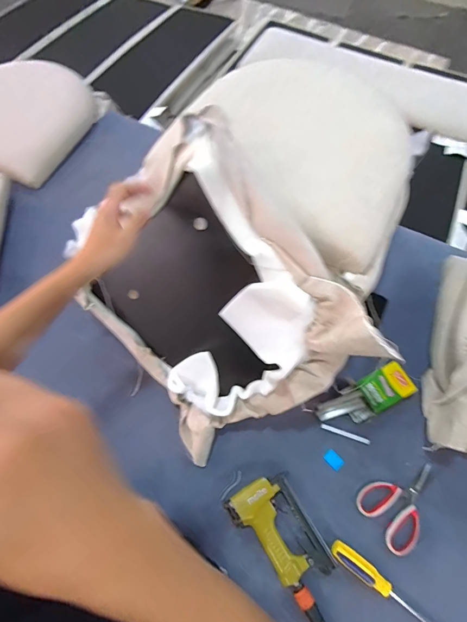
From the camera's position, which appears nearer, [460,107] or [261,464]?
[261,464]

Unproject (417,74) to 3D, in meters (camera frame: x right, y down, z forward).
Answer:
(0.907, -1.167, 1.696)

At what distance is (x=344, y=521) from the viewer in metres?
0.66

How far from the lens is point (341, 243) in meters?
0.58

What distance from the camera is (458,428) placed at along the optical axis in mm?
634

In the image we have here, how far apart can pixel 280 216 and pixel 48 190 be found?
865 mm

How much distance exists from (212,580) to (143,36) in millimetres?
2447

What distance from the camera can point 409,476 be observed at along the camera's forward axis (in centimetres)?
71.2

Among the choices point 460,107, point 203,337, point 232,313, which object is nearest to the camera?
point 232,313

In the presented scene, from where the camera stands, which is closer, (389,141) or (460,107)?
(389,141)

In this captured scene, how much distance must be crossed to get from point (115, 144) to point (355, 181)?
0.89 meters

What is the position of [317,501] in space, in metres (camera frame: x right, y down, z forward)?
(0.167, 0.378, 0.681)

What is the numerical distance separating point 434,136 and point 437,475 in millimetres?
1482

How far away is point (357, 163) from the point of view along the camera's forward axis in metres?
0.62

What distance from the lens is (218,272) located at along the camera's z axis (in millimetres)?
637

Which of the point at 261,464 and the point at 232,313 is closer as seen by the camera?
the point at 232,313

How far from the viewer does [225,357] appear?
0.68m

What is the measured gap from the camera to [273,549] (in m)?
0.62

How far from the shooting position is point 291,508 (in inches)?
26.23

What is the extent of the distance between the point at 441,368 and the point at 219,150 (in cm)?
62.6

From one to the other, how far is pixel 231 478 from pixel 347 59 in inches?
78.39

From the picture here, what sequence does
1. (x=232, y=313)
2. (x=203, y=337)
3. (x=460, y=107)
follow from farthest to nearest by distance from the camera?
1. (x=460, y=107)
2. (x=203, y=337)
3. (x=232, y=313)

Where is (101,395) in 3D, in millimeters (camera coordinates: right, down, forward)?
(-292, 187, 763)
